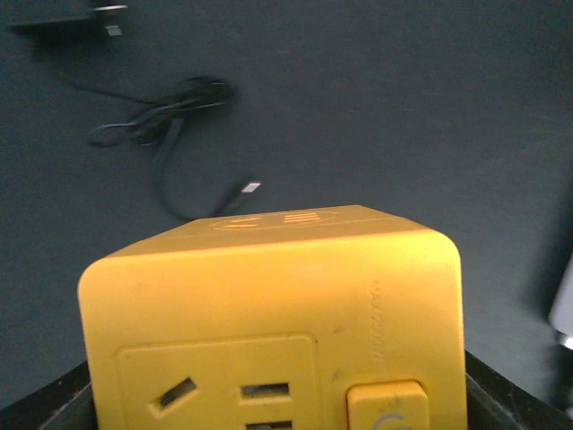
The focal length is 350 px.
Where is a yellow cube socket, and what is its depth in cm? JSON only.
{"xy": [299, 320], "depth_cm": 5.5}
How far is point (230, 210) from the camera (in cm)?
23.0
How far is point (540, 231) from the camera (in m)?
0.24
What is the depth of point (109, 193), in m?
0.23
